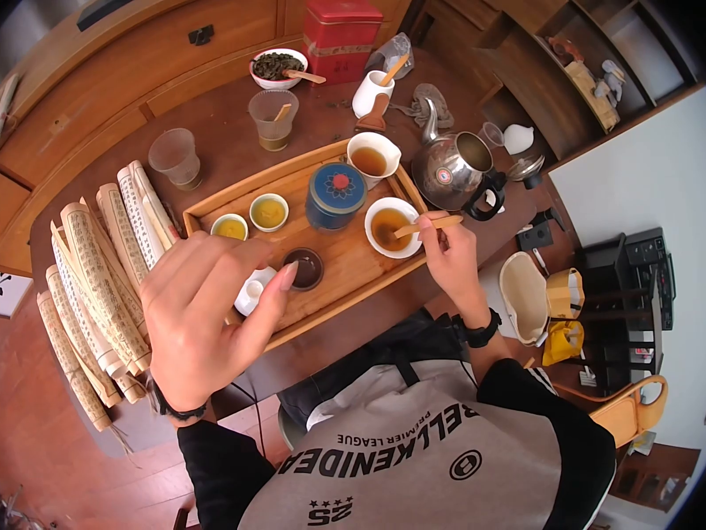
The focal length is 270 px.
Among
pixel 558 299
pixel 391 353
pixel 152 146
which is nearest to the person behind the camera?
pixel 152 146

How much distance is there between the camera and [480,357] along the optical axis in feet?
1.248

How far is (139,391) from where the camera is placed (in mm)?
305

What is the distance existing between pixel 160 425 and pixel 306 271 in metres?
0.381

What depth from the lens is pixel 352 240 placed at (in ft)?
1.462

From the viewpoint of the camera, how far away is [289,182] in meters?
0.430

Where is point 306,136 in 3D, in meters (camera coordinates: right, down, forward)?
(-0.085, -0.245, 0.470)

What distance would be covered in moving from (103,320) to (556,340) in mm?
1738

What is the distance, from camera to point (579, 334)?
3.847ft

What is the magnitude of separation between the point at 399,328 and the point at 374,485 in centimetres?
31.6

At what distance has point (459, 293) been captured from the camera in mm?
340

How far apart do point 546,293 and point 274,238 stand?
1.158 m

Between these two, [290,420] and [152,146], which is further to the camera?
[290,420]

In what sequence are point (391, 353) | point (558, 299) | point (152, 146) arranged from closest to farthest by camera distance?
point (152, 146) → point (391, 353) → point (558, 299)

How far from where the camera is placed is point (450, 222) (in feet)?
1.051

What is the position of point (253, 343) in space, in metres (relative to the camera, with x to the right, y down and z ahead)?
(-0.060, 0.048, 0.152)

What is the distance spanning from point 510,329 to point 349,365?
0.765 meters

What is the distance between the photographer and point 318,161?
0.427m

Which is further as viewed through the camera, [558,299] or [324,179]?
[558,299]

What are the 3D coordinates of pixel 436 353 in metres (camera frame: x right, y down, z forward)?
(0.175, 0.179, 0.520)

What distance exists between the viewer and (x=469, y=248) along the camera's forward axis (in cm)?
32.4

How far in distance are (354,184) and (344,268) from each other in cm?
14.4
